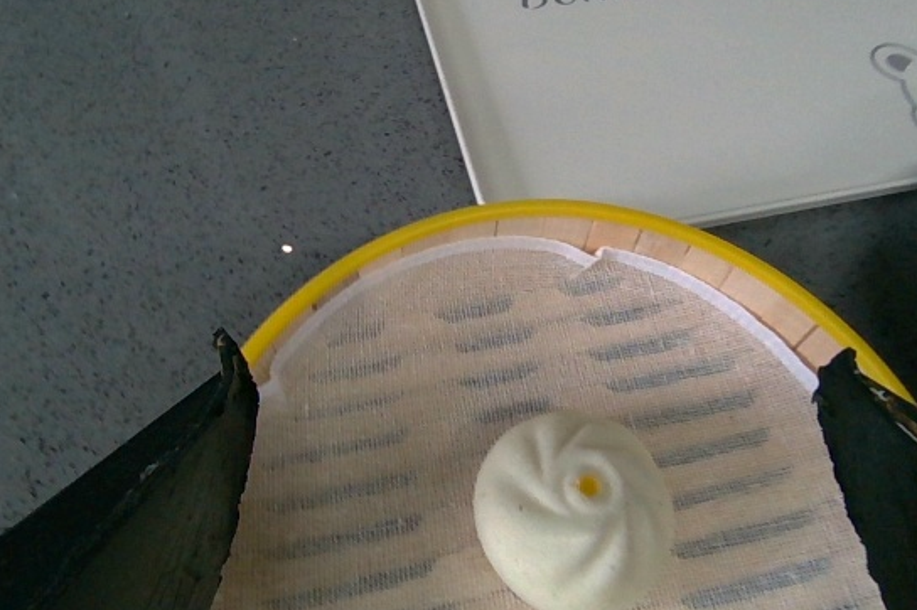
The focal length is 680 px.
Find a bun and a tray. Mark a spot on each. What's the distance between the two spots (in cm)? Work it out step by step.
Bun: pixel (573, 513), depth ≈ 17.4 cm
Tray: pixel (691, 51), depth ≈ 39.4 cm
Difference in the image plane ≈ 21.1 cm
Depth difference = 39.4 − 17.4 = 22.0 cm
Total distance = √(difference in the image plane² + depth difference²) = √(21.1² + 22.0²) = 30.5 cm
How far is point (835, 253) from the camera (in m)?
0.304
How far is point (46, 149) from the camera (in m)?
0.329
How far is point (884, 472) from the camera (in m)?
0.085
